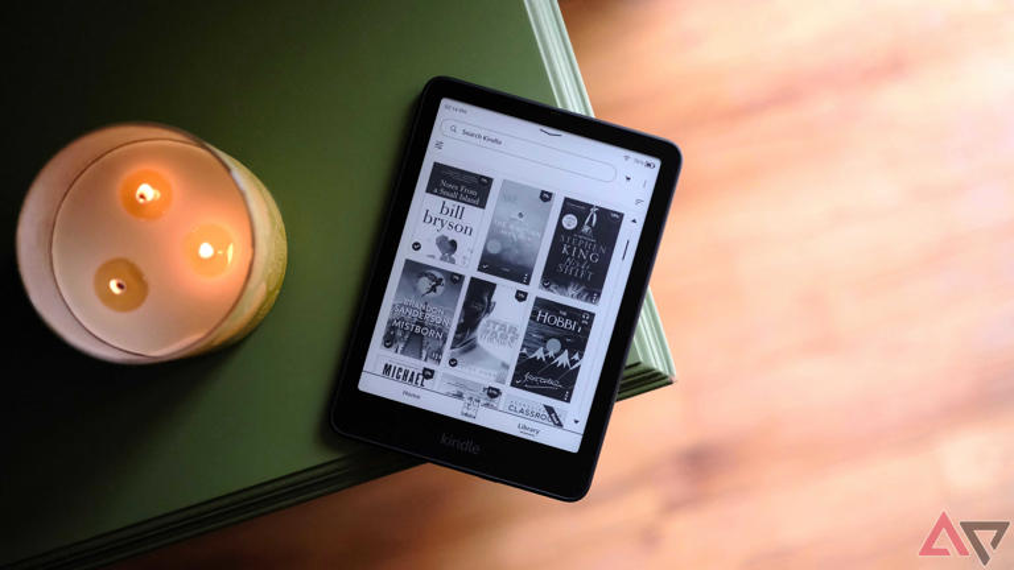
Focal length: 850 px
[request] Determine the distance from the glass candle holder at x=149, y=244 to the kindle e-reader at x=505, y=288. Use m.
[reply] 0.156 m
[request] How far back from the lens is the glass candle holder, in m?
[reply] 0.349 m
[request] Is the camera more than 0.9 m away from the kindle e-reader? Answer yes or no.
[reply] No
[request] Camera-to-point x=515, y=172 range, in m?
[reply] 0.401 m
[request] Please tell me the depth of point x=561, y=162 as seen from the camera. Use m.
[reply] 0.404 m
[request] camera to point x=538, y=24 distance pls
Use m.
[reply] 0.410 m
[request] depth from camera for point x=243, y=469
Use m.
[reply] 0.385 m
